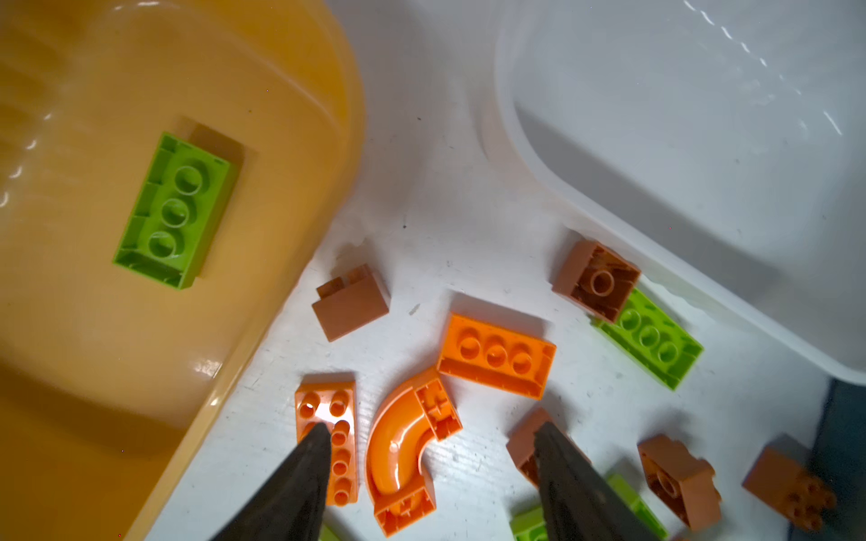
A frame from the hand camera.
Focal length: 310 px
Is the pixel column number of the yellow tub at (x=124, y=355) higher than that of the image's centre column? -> no
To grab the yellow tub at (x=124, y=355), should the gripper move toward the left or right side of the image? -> left
